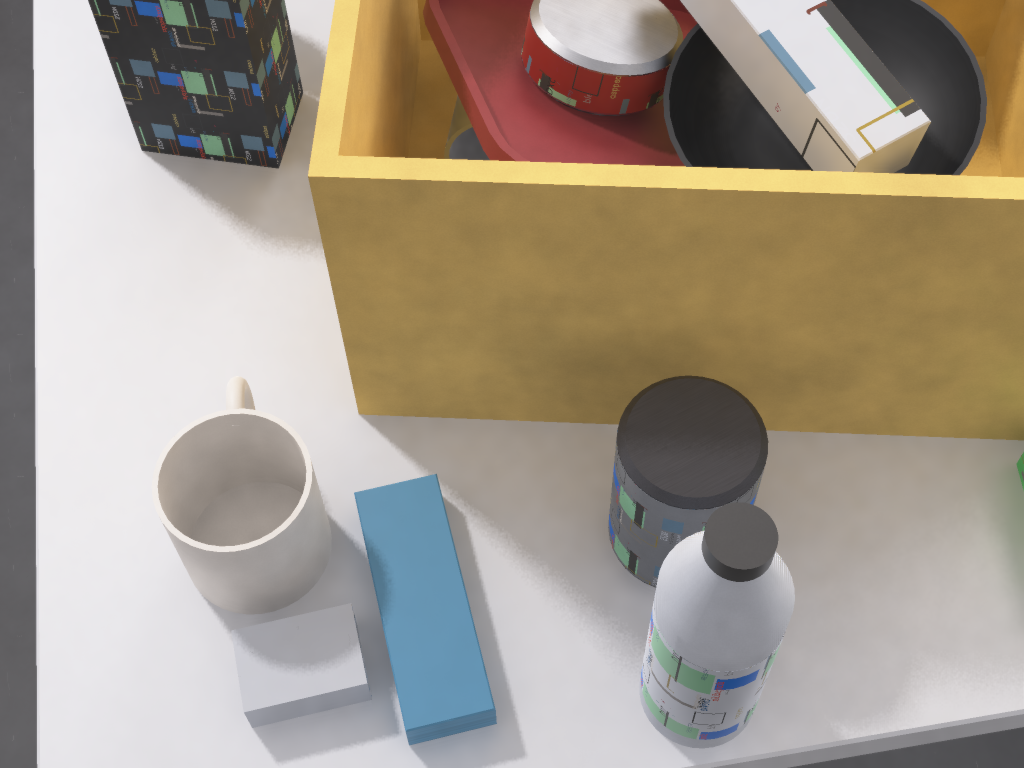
1. How far from the camera would you say the block at 300,665 is?
A. 29.8 in
B. 13.8 in
C. 64.2 in
A. 29.8 in
2. From the camera, how far is the bottle at 715,628?
A. 44.3 in
B. 14.1 in
C. 25.0 in
C. 25.0 in
3. How far away does pixel 906,705 sit from the point where this was shot?
A. 19.7 in
B. 30.2 in
B. 30.2 in
4. What's the length of the vector from the bottle at 715,628 to the block at 300,665?
A. 9.2 in
B. 28.1 in
C. 49.2 in
D. 16.1 in
A. 9.2 in
5. Camera distance of pixel 22,128?
A. 155.9 in
B. 84.8 in
B. 84.8 in
6. Okay, pixel 105,37 versus pixel 677,204: which one's closer to the camera?
A. pixel 677,204
B. pixel 105,37
A. pixel 677,204
7. Camera distance of the can at 601,53?
A. 30.8 in
B. 19.8 in
C. 12.7 in
D. 48.1 in
A. 30.8 in
